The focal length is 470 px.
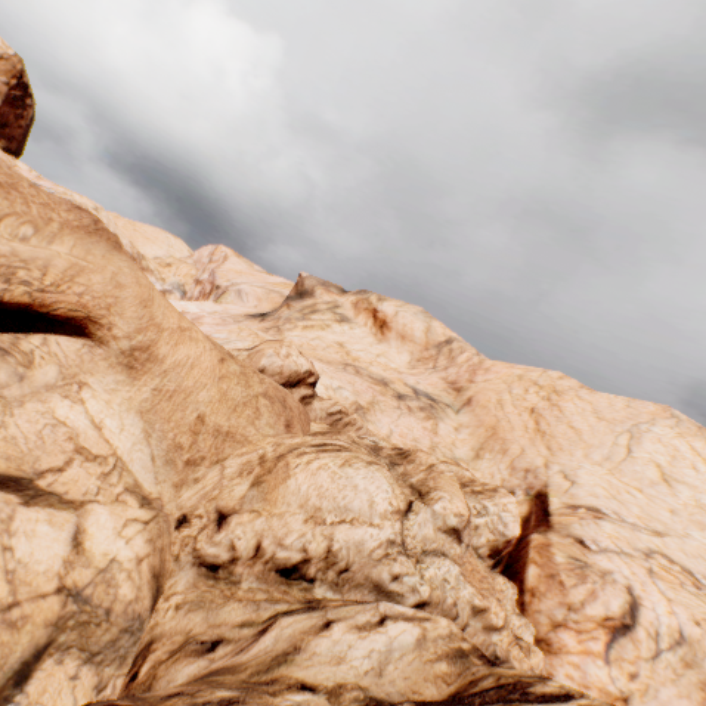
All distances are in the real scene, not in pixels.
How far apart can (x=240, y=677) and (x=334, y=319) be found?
95.0 feet

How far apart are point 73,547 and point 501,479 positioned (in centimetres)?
1665

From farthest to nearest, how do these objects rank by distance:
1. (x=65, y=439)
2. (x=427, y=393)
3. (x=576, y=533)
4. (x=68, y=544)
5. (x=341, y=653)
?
(x=427, y=393) → (x=576, y=533) → (x=65, y=439) → (x=68, y=544) → (x=341, y=653)

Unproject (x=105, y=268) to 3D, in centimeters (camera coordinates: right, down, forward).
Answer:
(-579, -196, 1061)

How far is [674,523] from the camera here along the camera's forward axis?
16998 mm

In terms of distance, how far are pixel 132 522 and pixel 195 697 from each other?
4.59 m

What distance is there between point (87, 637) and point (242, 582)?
2.93 meters

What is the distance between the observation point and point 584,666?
12816 millimetres

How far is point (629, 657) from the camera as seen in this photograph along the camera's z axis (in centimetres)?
1275

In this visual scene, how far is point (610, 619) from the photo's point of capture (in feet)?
42.7

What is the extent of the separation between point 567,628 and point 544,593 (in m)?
1.02

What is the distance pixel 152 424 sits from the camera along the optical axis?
10.7 m

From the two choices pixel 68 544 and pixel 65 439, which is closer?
pixel 68 544

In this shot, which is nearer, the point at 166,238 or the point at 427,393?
the point at 427,393

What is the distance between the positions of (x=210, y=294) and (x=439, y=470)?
39320 millimetres

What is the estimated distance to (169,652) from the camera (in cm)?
787

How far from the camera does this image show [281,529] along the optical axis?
31.4ft

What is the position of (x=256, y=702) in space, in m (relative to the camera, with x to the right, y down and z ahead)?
(-1.18, 4.23, 5.42)

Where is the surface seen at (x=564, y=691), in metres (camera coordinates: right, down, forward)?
(2.30, 3.73, 5.26)

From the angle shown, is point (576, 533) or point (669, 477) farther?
point (669, 477)

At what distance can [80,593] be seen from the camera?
25.1ft

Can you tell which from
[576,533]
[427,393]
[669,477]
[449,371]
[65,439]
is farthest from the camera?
[449,371]

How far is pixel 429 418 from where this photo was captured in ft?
80.2
